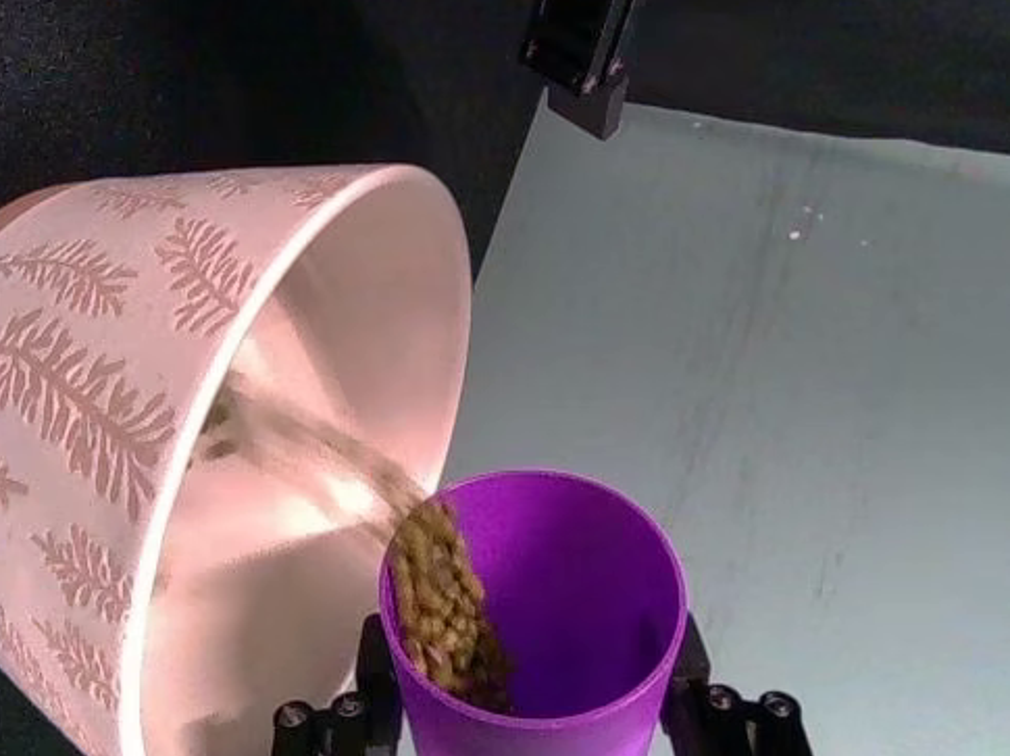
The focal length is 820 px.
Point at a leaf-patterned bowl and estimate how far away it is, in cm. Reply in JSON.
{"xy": [42, 388], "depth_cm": 12.8}
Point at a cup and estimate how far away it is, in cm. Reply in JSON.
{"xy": [540, 642], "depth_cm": 16.8}
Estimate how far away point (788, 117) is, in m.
0.727
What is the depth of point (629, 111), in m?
0.810
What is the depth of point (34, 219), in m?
0.158
